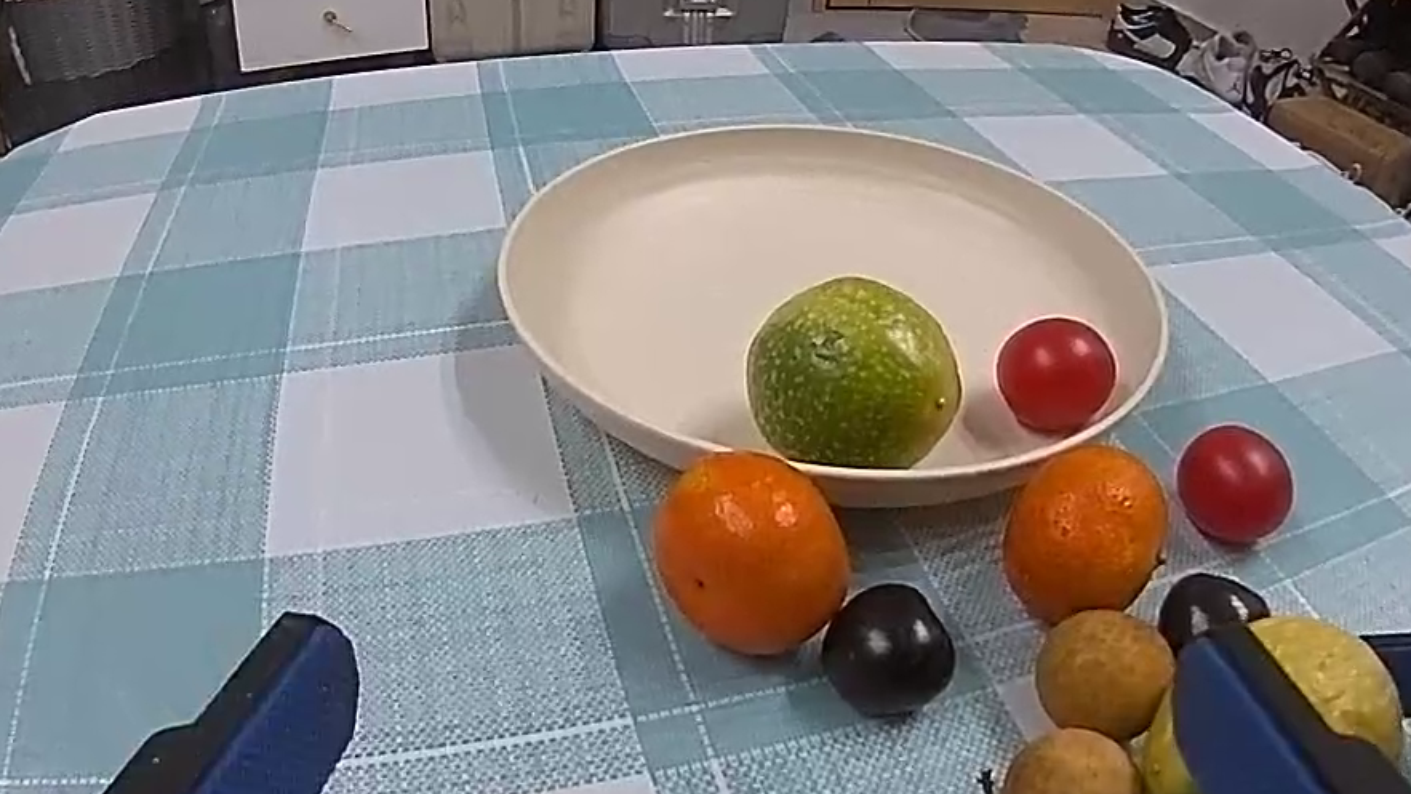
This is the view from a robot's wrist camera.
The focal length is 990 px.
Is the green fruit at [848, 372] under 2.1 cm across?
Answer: no
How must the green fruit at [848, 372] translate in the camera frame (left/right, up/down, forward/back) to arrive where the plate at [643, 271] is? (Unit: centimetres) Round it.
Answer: left 6 cm, up 3 cm, forward 11 cm
